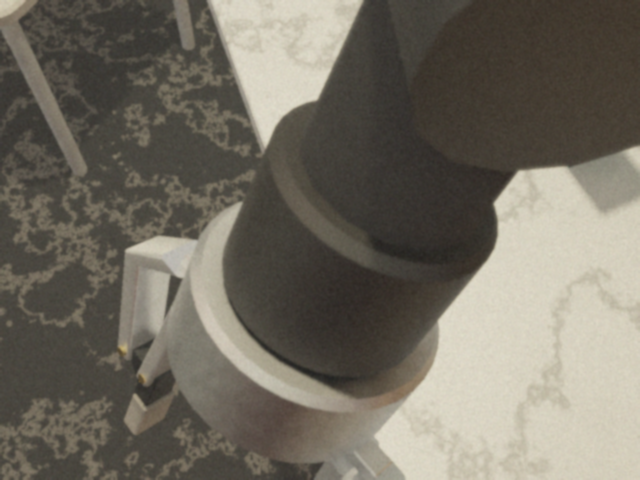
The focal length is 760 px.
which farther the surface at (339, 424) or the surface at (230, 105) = surface at (230, 105)
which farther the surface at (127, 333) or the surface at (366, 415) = surface at (127, 333)
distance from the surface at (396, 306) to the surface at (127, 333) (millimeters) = 159
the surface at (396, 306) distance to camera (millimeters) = 183
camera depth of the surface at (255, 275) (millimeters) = 195
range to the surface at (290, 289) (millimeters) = 187
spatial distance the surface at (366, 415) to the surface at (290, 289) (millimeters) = 48
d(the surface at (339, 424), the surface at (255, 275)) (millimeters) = 50
